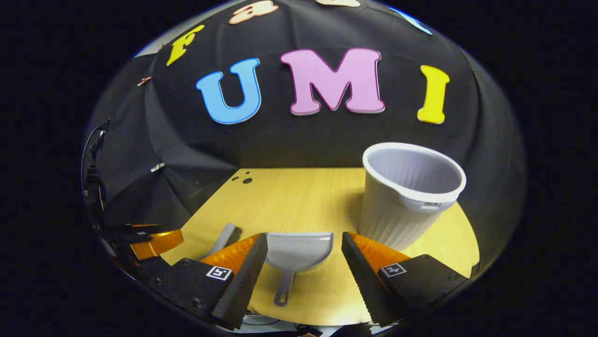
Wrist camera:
how far between the bin @ (406,196) and point (265,118)
Measure in m. Tell me briefly.
Looks like 0.506 m.
point (265,118) or the bin @ (406,196) nearer to camera
Tell me briefly.
The bin @ (406,196) is in front.
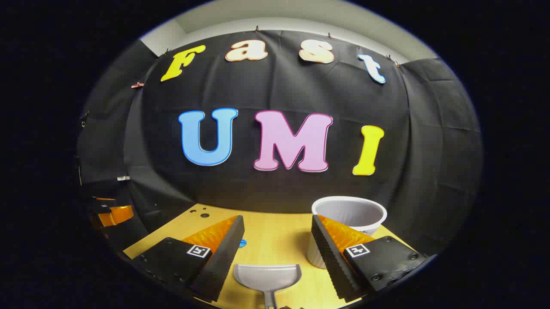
how far between point (341,197) and point (388,194)
Measure in m. Tell me briefly.
Looks like 0.611 m.
point (388,194) or point (341,197) nearer to camera
Tell me briefly.
Point (341,197) is in front.
